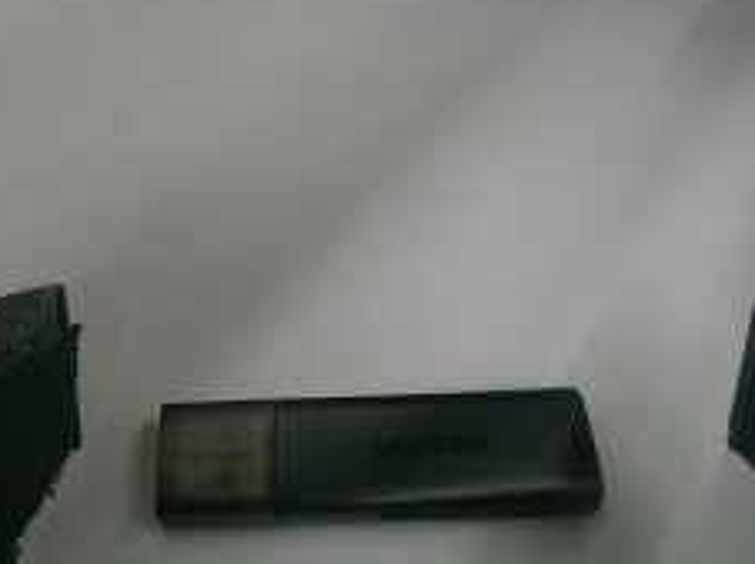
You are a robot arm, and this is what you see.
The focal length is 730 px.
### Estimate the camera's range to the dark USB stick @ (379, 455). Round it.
10 cm

